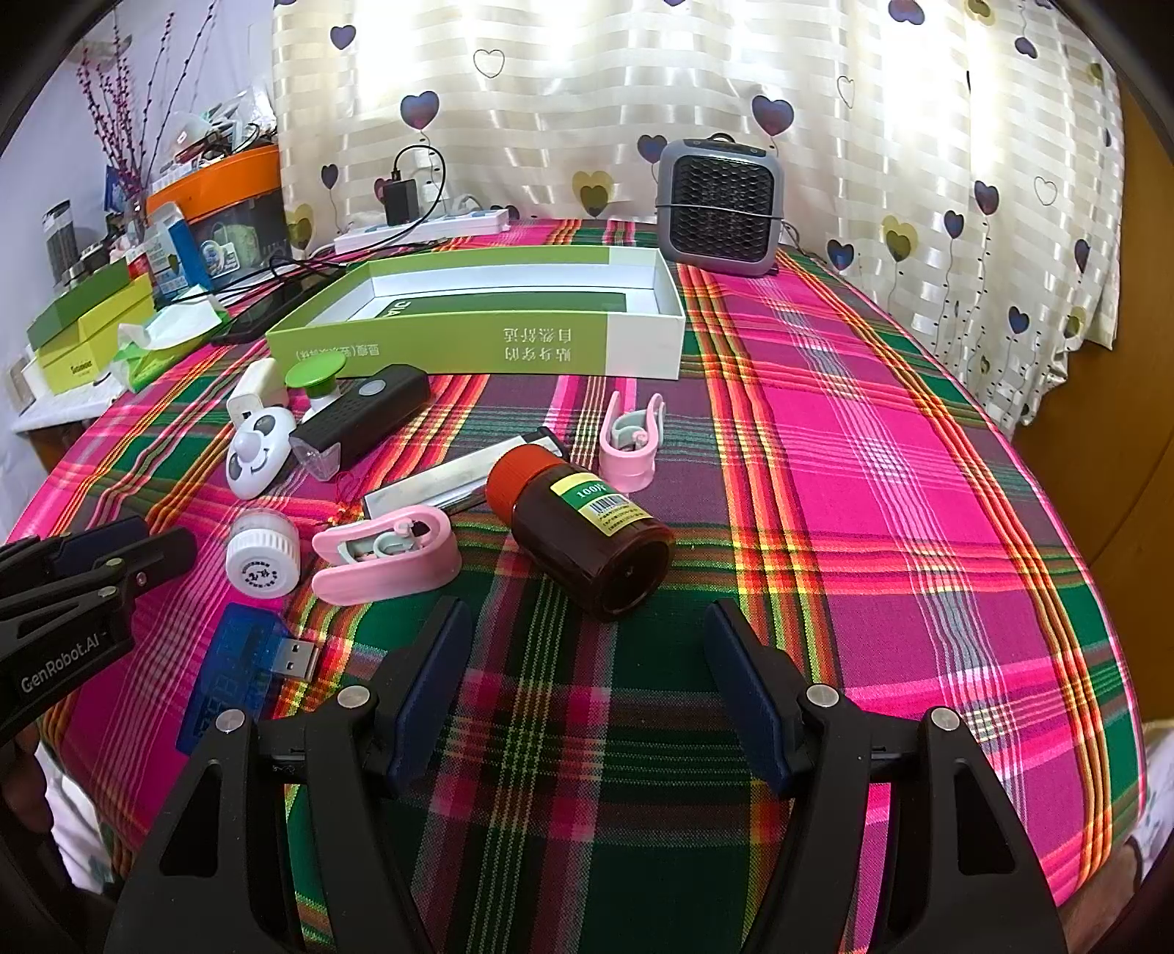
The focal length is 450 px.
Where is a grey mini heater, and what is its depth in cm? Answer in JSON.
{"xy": [719, 197], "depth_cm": 32.9}
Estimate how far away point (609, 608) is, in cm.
11.5
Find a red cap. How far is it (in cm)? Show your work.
Position in the image: (519, 465)
Edges: (491, 507), (543, 448)
Apparent size = √((543 - 491)² + (507 - 448)²) = 79 px
True size ≈ 2.5 cm
Distance = focal length · true size / apparent size = 450 · 2.5 / 79 = 14.2 cm
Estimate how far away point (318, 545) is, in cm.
12.7
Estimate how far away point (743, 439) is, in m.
0.19
